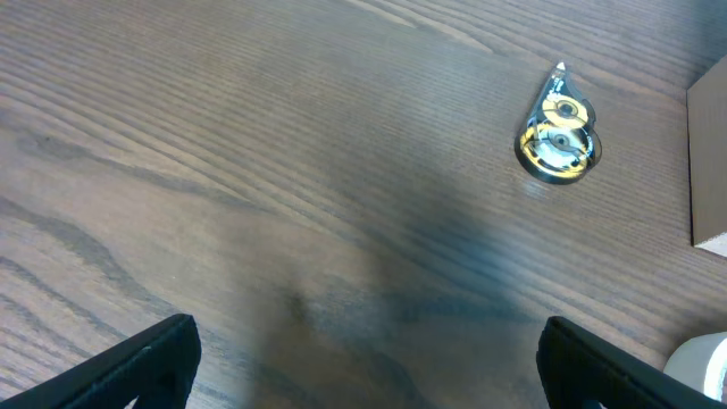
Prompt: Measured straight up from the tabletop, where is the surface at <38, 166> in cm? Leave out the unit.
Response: 0.0

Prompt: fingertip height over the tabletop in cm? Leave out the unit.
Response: 8.1

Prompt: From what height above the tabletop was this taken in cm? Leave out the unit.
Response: 18.0

